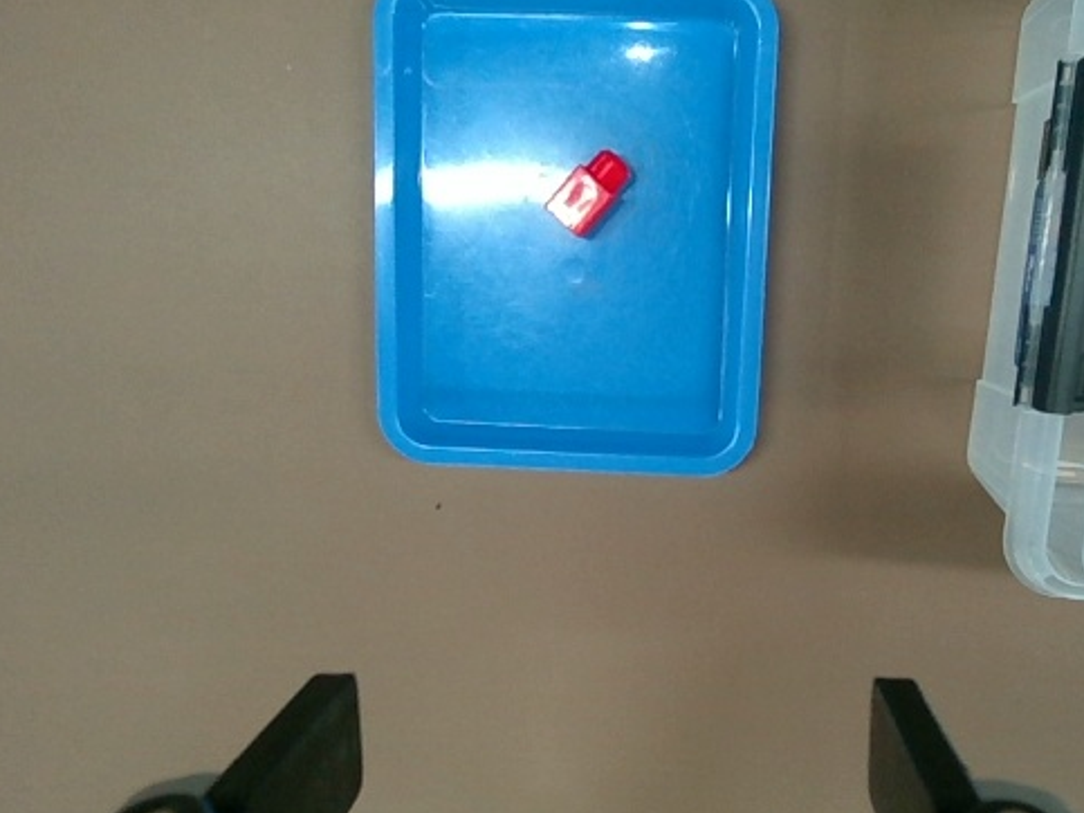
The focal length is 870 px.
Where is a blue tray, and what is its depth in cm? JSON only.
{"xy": [398, 214], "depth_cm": 59.1}
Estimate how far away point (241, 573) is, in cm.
65.3
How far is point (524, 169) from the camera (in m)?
0.601
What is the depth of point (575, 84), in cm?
59.1
